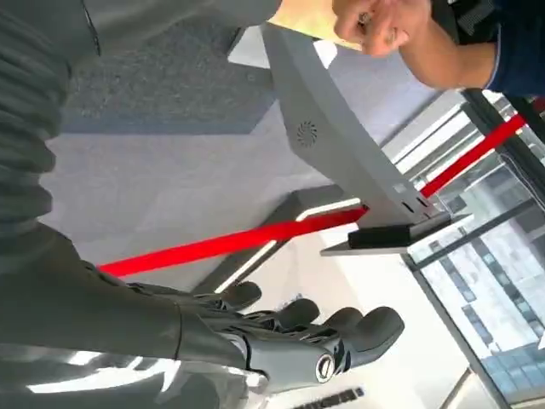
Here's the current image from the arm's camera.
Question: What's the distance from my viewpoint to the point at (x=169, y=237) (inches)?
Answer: about 116.0 in

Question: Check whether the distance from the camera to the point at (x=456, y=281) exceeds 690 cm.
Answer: no

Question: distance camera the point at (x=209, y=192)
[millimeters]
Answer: about 2599 mm

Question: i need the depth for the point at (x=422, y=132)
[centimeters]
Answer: about 335.7 cm

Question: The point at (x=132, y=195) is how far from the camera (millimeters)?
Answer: about 2148 mm

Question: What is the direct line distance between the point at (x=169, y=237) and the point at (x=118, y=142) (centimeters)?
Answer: about 136.5 cm

